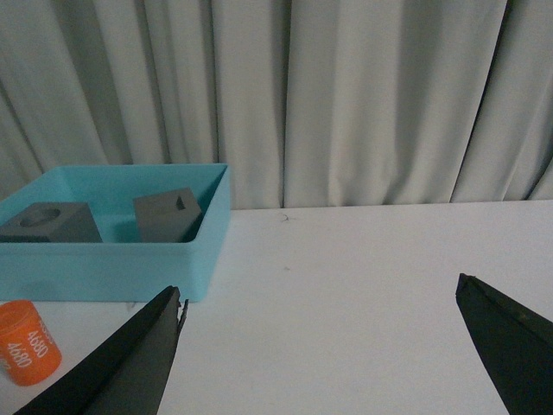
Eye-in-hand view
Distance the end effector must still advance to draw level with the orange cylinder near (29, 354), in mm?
~147 millimetres
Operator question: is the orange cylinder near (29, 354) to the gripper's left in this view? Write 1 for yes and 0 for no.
1
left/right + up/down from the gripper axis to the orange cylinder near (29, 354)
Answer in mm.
left 256 millimetres; down 225 millimetres
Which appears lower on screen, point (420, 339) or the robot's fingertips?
point (420, 339)
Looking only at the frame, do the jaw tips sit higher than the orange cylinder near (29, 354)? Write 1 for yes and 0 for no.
1
